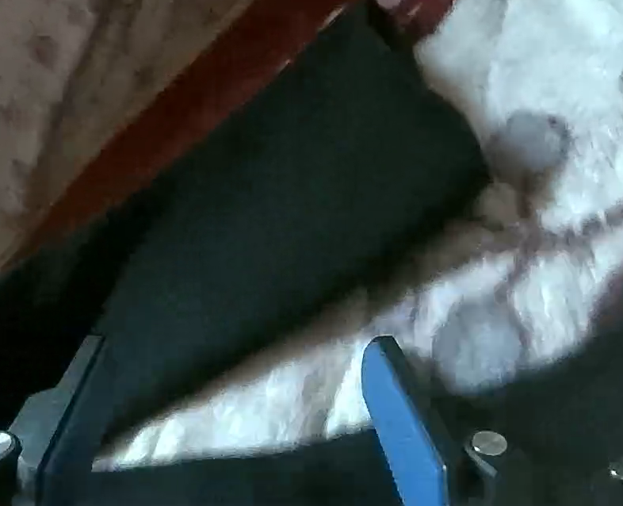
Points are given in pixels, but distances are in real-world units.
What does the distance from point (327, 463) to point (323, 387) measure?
0.02 m

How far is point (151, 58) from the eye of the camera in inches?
11.51

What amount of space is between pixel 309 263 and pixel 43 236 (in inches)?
12.78

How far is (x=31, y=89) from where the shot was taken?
0.31 metres

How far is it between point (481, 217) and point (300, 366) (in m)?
0.07

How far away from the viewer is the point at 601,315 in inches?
3.75

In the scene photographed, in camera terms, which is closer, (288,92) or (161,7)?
(288,92)

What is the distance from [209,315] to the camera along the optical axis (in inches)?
6.16

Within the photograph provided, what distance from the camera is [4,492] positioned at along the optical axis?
62 mm

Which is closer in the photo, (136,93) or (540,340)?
(540,340)

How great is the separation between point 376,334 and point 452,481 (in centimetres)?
6.1

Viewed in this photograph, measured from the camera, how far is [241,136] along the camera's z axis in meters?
0.17

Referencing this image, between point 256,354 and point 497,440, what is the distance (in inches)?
3.54

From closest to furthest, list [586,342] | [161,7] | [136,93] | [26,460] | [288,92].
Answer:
[26,460] → [586,342] → [288,92] → [161,7] → [136,93]

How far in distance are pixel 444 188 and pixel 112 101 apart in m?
0.27

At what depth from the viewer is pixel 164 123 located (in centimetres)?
28.6

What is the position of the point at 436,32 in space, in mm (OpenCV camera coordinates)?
(48, -78, 161)

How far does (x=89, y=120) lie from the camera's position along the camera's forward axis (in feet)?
1.07

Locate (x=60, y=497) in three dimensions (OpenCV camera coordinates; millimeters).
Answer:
(-41, 44, 69)

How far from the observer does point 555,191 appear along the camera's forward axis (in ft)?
0.37

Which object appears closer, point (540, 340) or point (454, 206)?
point (540, 340)

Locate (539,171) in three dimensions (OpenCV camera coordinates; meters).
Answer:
(0.061, -0.020, 0.118)

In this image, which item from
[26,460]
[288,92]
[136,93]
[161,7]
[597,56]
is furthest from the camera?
[136,93]
